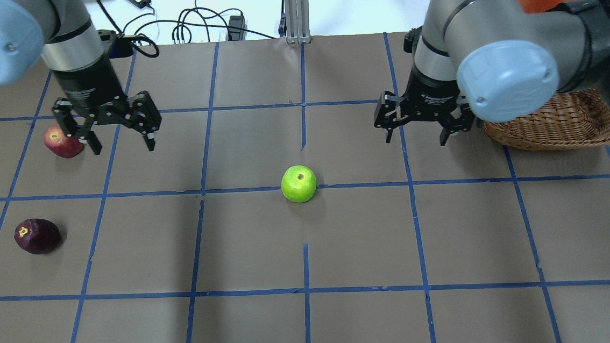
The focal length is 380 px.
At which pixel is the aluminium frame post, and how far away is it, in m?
(296, 12), 0.974 m
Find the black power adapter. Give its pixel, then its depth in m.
(238, 21), 1.195 m
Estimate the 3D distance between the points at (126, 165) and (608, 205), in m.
1.12
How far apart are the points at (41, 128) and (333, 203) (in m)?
0.79
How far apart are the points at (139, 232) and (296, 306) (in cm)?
39.6
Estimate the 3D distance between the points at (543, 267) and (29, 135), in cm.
127.0
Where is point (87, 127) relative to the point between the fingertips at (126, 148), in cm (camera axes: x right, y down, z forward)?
-3.1, -2.6, -6.0
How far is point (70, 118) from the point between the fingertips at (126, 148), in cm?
9.2
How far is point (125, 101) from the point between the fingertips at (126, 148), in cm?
10.7
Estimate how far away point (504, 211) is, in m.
0.83
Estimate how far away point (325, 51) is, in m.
1.05
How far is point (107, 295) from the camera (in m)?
0.80
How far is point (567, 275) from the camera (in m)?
0.77
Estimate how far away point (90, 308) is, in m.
0.80
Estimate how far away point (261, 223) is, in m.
0.86
